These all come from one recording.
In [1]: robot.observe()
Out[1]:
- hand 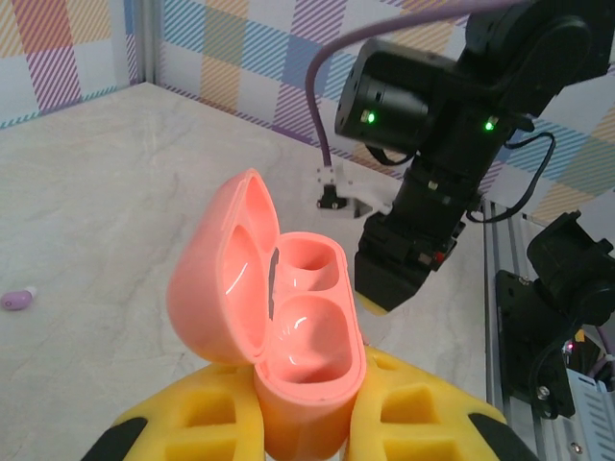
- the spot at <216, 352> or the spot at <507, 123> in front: the spot at <216, 352>
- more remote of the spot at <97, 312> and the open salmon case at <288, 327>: the spot at <97, 312>
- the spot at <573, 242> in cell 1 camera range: 365 mm
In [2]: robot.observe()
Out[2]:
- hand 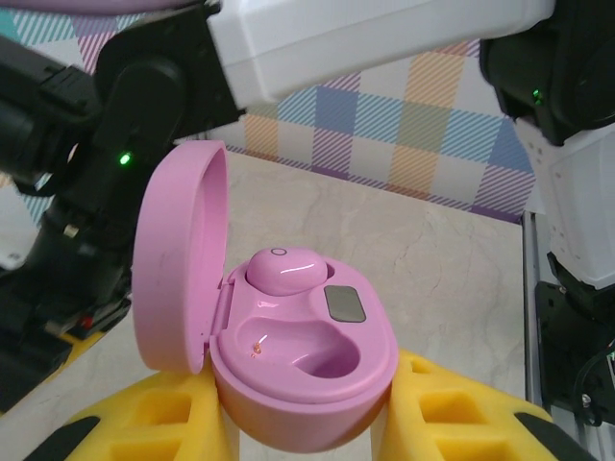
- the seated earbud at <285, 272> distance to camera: 93 mm
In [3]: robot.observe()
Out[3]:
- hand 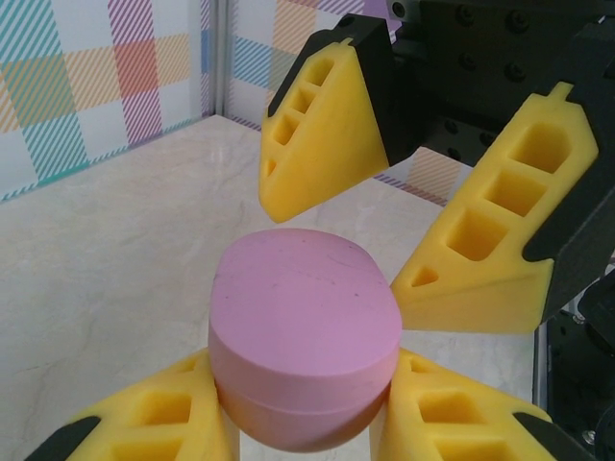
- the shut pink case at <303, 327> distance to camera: 67 mm
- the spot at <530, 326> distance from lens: 90 mm
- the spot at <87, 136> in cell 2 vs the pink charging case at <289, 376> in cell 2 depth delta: 152 mm
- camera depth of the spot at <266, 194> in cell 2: 720 mm
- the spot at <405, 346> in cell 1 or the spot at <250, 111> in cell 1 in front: the spot at <405, 346> in cell 1
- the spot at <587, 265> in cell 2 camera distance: 338 mm
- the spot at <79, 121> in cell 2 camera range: 198 mm
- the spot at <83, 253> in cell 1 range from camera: 398 mm
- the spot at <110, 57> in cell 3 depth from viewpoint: 614 mm
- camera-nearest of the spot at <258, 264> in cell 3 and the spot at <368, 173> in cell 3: the spot at <258, 264> in cell 3
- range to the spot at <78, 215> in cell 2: 226 mm
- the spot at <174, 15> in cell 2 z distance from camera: 172 mm
